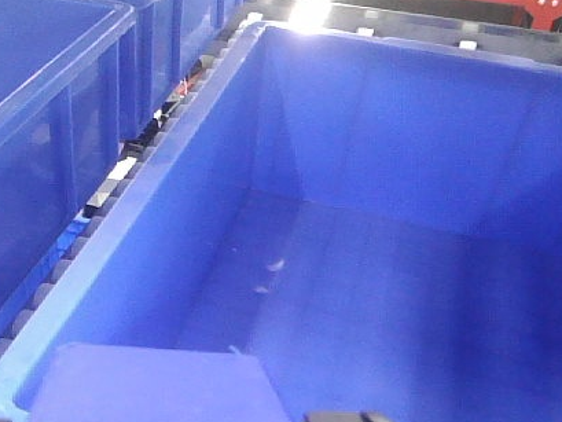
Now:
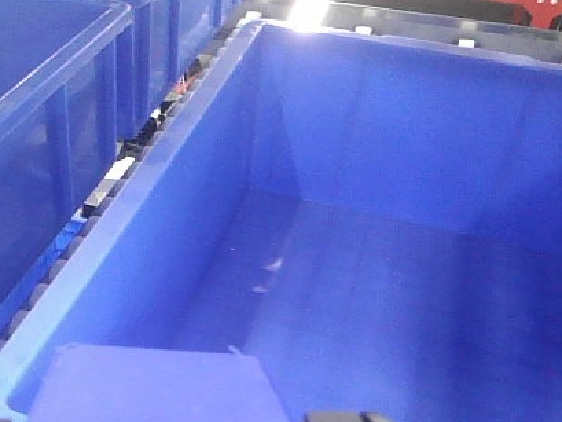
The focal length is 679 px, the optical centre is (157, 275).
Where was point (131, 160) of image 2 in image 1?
[133, 160]
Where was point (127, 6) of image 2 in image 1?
[130, 7]
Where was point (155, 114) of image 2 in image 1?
[158, 115]
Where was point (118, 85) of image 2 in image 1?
[121, 86]
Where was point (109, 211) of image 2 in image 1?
[113, 211]
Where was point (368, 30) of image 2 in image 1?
[370, 32]
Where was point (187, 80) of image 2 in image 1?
[189, 81]
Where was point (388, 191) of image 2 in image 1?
[389, 193]
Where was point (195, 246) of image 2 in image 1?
[198, 247]
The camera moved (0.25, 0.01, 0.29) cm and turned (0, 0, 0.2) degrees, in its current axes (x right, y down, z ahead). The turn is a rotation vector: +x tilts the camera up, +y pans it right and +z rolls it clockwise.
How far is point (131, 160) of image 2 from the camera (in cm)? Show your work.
In image 1: (133, 160)
Lens distortion: small
Without the rotation = (133, 160) rotated by (0, 0, -0.2) degrees = (133, 160)
Parallax in x = 133 − 131 = 2 px, too small to triangulate
Depth ≈ 71.7 cm
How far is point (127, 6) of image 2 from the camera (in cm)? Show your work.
In image 1: (130, 7)
Lens distortion: small
Without the rotation = (130, 7) rotated by (0, 0, -0.2) degrees = (129, 7)
Parallax in x = 129 − 127 = 2 px, too small to triangulate
Depth ≈ 64.7 cm
